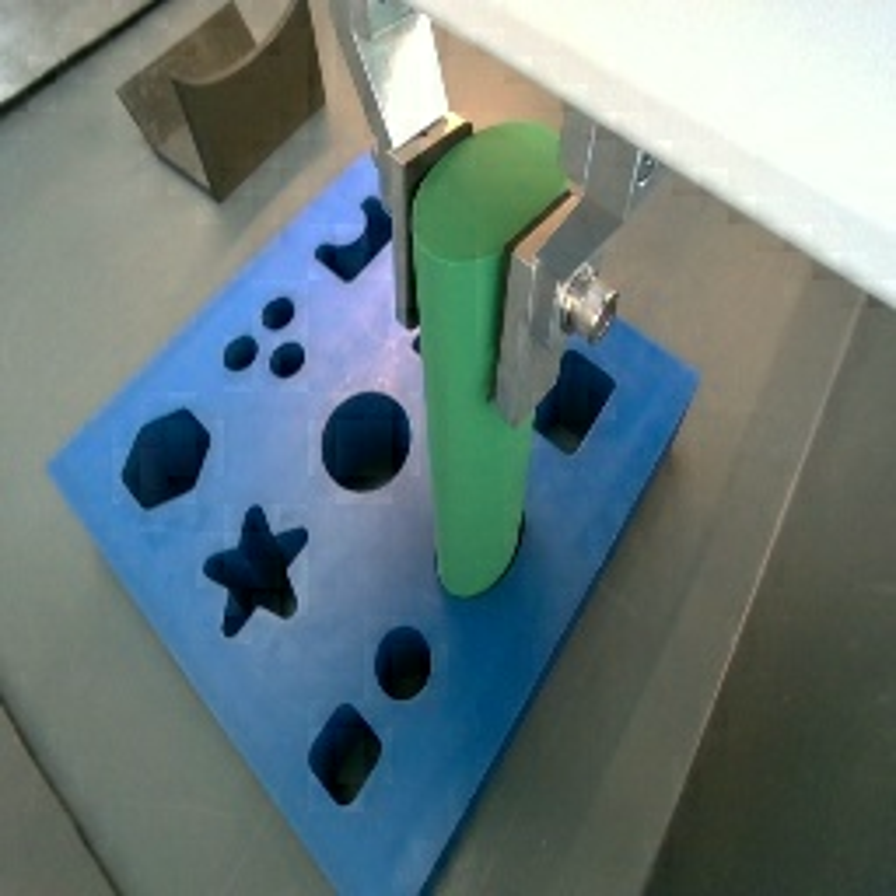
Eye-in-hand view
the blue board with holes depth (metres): 0.250
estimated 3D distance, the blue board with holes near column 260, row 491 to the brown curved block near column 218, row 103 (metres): 0.250
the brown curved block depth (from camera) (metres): 0.384
